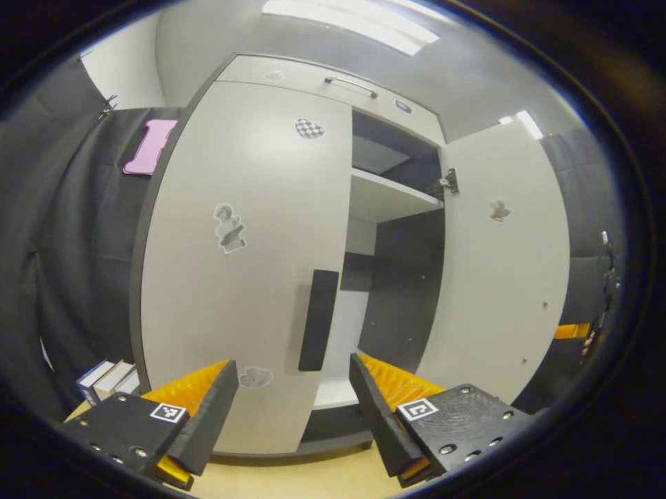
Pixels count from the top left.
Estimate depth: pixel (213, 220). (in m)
0.232 m
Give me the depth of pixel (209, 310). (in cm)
22.5 cm
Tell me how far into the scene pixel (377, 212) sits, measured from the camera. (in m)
0.557 m
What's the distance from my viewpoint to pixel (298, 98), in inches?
11.4 in
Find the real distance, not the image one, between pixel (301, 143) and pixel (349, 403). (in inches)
20.4 in
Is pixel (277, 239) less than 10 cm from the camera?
no
